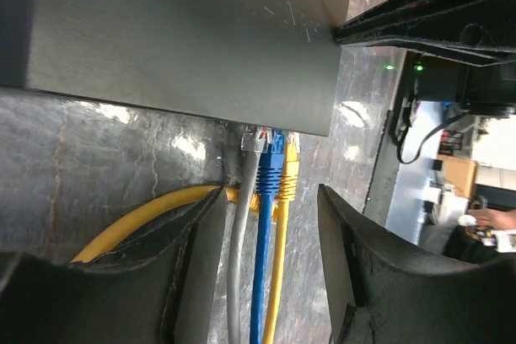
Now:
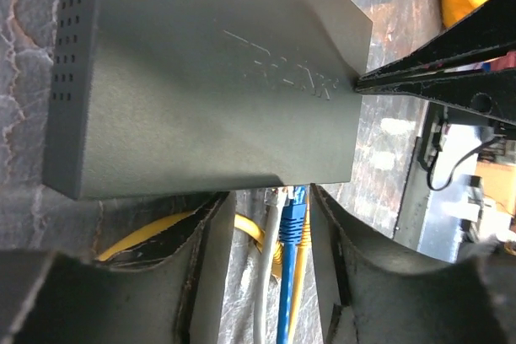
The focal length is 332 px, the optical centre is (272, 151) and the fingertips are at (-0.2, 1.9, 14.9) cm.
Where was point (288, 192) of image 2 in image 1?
[267, 138]
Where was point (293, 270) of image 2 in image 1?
[273, 224]
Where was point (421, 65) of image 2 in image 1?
[407, 4]
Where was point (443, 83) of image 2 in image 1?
[431, 20]
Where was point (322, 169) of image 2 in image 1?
[301, 119]
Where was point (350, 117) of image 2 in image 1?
[330, 66]
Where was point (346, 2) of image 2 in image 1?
out of view
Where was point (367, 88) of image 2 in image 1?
[348, 37]
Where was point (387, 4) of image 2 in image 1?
out of view
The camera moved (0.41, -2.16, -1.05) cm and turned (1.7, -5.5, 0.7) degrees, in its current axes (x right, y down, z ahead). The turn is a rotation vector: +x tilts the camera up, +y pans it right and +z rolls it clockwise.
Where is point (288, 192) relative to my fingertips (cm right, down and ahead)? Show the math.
Same point in image 1: (267, 138)
Lens distortion: small
Without the rotation = (267, 138) rotated by (-1.7, 5.5, -0.7) degrees = (299, 148)
Parallax in y = 148 - 192 = -44 px
Pixels from centre = 148 - 151 = -3 px
Depth = (focal length * move down - pixels from centre * move ahead) / parallax = (332 * (-2.16) - (-3) * (-1.05)) / (-44) = (-717.12 - 3.15) / (-44) = -720.27 / (-44) = 16.4 cm
Right of the camera = (x - centre x) * depth / focal length = (288 - 272) * 16.4 / 332 = 0.8 cm
Down from the camera = (y - centre y) * depth / focal length = (192 - 151) * 16.4 / 332 = 2.0 cm
Offset = (right, down, depth) - fingertips = (0.8, 2.0, 16.4) - (-0.2, 1.9, 14.9) = (1.0, 0.1, 1.5) cm
Between the fingers? maybe
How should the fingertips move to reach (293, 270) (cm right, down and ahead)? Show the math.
Same point in image 1: (273, 224)
Lens distortion: small
Without the rotation = (273, 224) rotated by (-1.7, 5.5, -0.7) degrees = (306, 235)
Parallax in y = 235 - 270 = -35 px
Pixels from centre = 235 - 151 = 84 px
Depth = (focal length * move down - pixels from centre * move ahead) / parallax = (332 * (-2.16) - 84 * (-1.05)) / (-35) = (-717.12 - (-88.2)) / (-35) = -628.92 / (-35) = 18.0 cm
Right of the camera = (x - centre x) * depth / focal length = (293 - 272) * 18.0 / 332 = 1.1 cm
Down from the camera = (y - centre y) * depth / focal length = (270 - 151) * 18.0 / 332 = 6.5 cm
Offset = (right, down, depth) - fingertips = (1.1, 6.5, 18.0) - (-0.2, 1.9, 14.9) = (1.3, 4.6, 3.1) cm
Between the fingers? no
